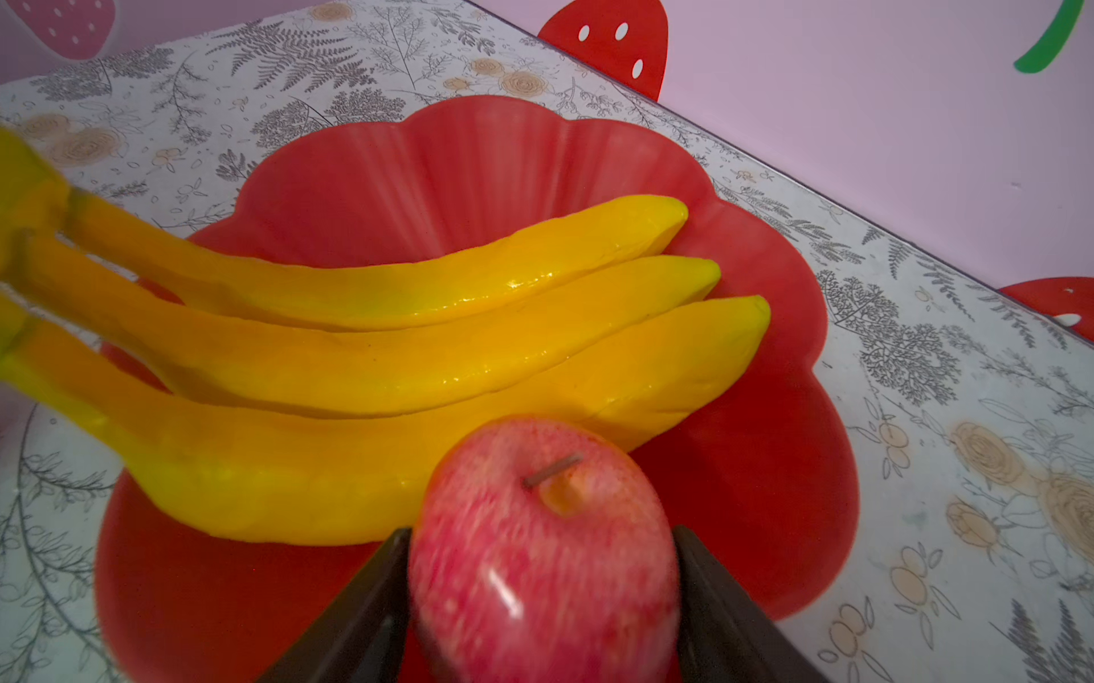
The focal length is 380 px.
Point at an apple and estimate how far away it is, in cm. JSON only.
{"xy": [545, 570], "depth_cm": 7.0}
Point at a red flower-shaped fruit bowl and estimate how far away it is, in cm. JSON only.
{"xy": [419, 188], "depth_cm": 20.7}
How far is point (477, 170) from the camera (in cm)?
21.4
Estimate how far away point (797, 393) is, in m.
0.134
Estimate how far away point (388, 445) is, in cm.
12.0
